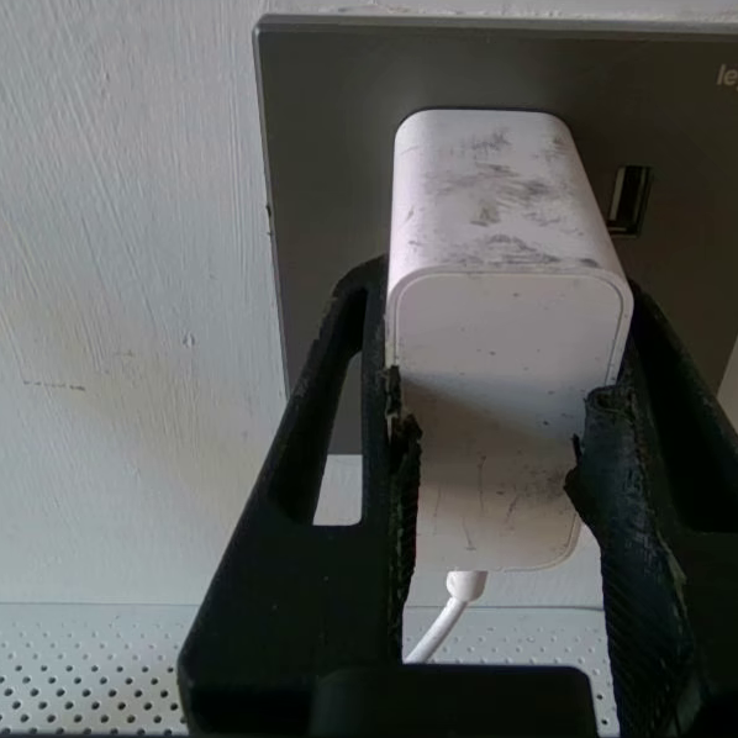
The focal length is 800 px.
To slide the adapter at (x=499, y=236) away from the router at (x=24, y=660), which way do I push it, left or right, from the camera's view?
Right
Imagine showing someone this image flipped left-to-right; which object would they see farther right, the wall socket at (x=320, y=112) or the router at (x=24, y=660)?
The router
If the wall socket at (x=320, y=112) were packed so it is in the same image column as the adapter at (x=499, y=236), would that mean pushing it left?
No
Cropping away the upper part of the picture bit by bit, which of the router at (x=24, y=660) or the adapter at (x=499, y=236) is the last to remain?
The router
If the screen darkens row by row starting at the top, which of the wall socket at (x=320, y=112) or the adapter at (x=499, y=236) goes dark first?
The wall socket
